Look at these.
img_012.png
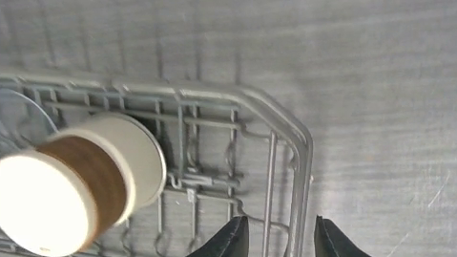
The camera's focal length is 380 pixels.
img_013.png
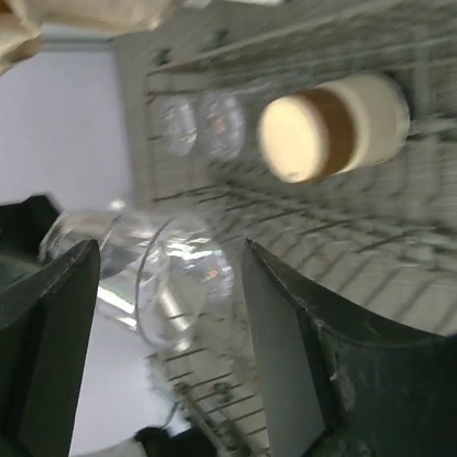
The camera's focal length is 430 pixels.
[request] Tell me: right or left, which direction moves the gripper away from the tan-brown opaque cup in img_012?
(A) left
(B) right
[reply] B
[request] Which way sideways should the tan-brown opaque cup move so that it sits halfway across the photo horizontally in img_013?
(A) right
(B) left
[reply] B
